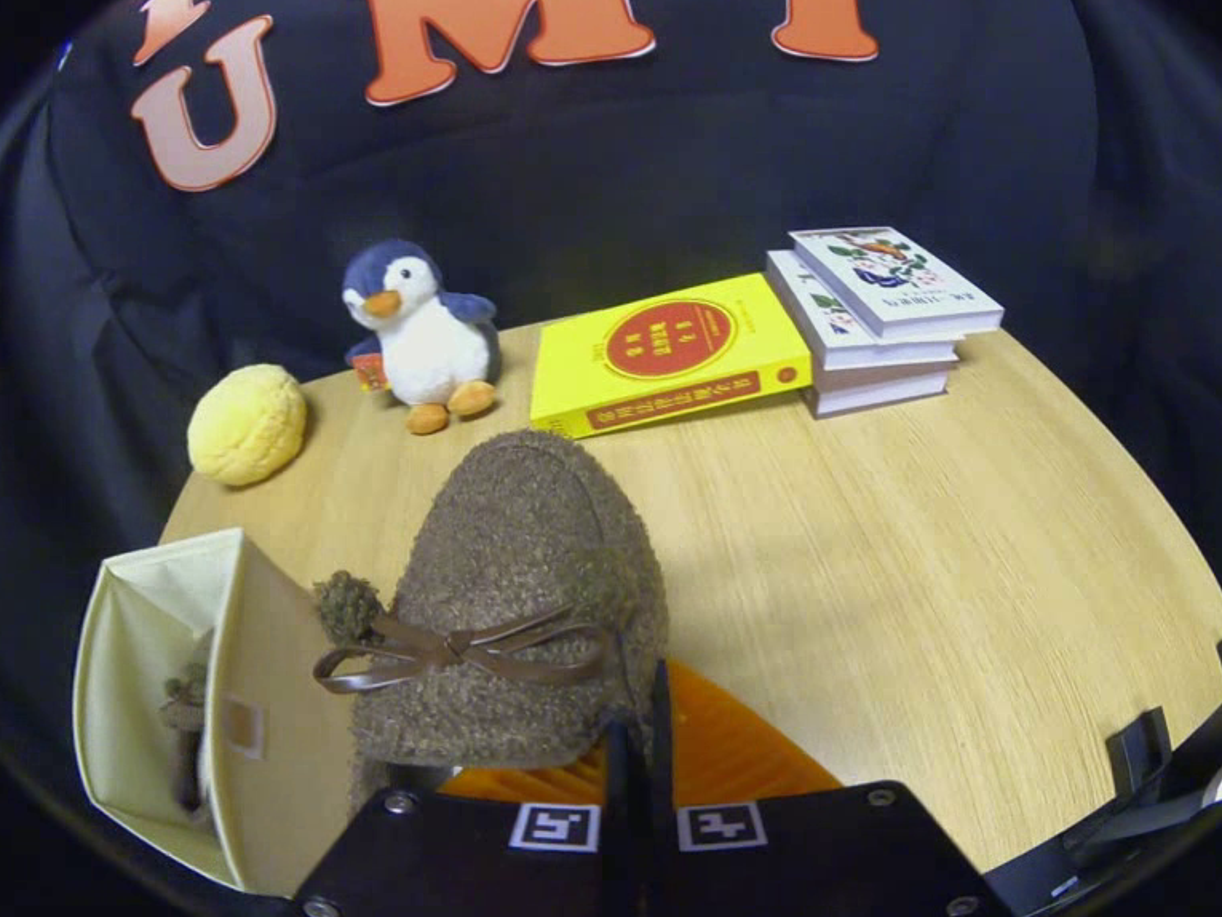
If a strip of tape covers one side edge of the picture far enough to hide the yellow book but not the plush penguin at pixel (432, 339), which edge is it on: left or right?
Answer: Right.
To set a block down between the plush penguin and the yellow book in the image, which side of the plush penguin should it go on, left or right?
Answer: Right.
